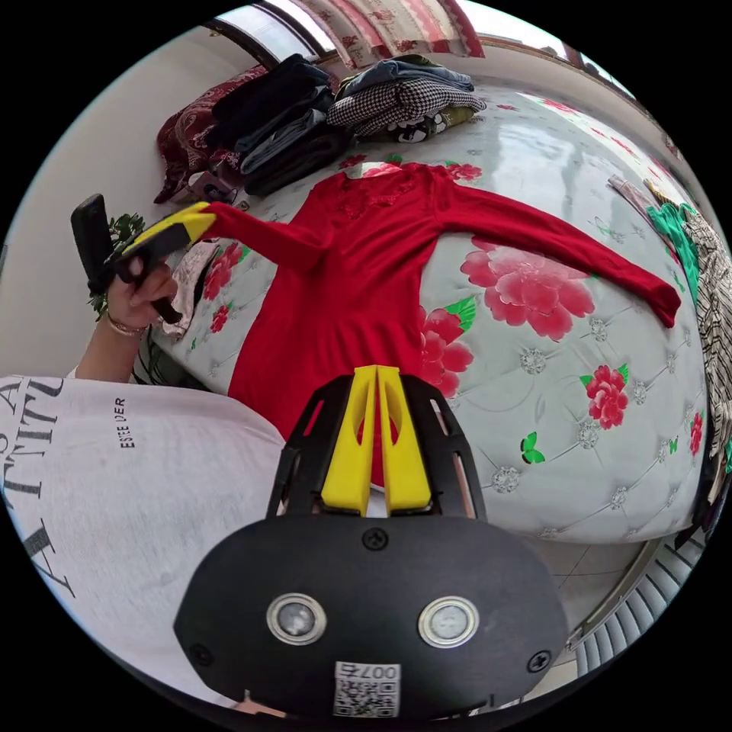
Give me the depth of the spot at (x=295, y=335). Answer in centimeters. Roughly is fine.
Depth: 38 cm.
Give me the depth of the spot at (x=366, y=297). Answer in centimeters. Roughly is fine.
Depth: 34 cm.
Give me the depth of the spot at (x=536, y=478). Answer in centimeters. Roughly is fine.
Depth: 20 cm.
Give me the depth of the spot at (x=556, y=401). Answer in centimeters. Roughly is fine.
Depth: 21 cm.
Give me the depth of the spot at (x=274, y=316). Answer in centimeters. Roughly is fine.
Depth: 41 cm.
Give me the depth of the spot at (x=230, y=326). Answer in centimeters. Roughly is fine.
Depth: 48 cm.
